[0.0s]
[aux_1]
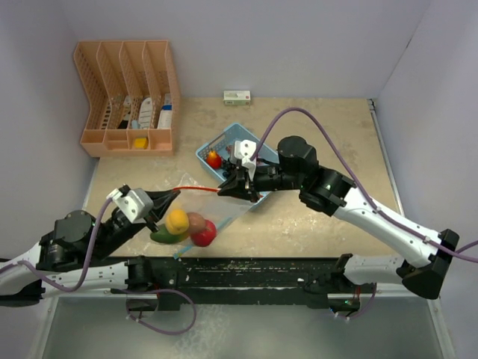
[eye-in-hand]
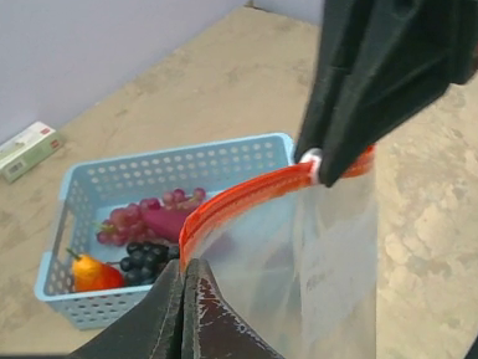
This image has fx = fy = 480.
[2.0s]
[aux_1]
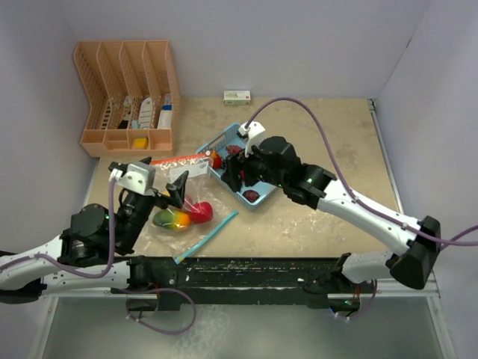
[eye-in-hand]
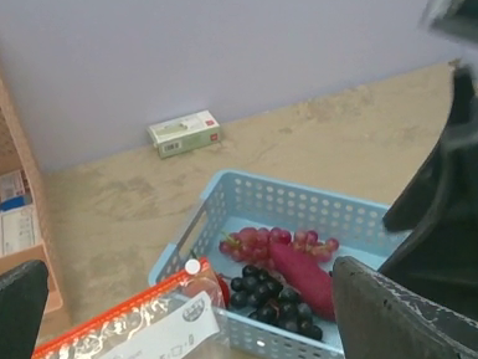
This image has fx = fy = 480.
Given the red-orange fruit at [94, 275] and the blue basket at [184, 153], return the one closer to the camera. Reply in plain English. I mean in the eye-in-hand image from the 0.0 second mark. The red-orange fruit is closest.
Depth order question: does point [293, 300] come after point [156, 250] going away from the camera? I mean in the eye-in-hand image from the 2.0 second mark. No
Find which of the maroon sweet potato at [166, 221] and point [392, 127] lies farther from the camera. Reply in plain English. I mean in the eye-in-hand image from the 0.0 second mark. The maroon sweet potato at [166, 221], by depth.
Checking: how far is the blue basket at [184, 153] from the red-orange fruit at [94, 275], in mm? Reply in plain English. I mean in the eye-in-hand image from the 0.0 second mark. Straight line: 194 mm.
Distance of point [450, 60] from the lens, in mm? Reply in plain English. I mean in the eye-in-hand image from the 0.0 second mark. Approximately 217 mm.
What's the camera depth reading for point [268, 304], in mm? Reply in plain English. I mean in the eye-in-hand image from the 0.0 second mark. Its depth is about 195 mm.
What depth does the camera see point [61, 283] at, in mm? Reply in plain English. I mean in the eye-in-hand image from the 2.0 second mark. Somewhere near 587 mm.
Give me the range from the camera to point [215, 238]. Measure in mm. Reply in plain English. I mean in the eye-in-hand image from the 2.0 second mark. About 655 mm from the camera.
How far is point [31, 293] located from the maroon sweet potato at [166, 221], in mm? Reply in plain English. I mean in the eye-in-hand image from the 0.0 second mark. Somewhere around 200 mm.
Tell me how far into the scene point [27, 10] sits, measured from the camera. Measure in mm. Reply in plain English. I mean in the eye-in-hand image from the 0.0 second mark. About 729 mm from the camera.
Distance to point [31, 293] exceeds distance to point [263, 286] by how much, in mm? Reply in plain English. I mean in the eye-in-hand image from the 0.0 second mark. Depth difference is 402 mm.
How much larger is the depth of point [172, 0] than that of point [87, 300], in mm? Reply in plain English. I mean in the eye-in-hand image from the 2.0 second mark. 118 mm.
